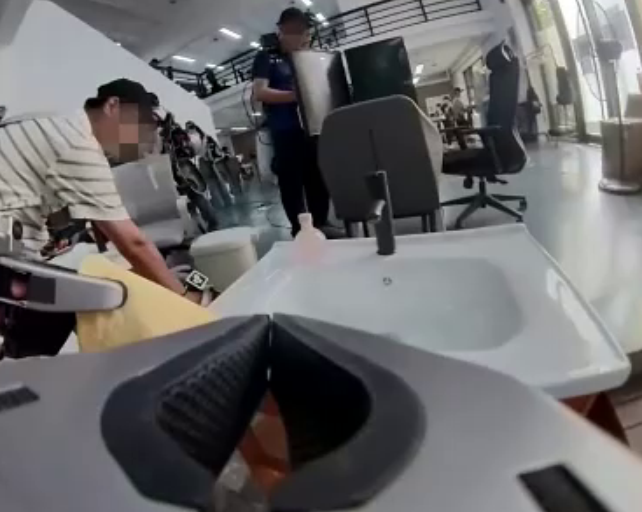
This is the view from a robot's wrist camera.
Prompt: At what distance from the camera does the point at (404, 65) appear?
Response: 1192 mm.

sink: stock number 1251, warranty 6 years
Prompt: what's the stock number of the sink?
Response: the sink's stock number is 1251.

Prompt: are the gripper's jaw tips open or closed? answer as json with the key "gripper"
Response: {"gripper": "closed"}

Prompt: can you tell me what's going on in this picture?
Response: a gripper's dark jaws are in front of a white sink in a large bright indoor space, with a person in a striped shirt leaning over on the left and another person standing behind near some office chairs.

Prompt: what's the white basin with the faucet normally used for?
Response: it's normally used for washing hands or other things with water.

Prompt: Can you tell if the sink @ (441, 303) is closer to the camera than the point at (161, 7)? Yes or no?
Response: yes

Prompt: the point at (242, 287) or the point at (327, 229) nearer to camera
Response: The point at (242, 287).

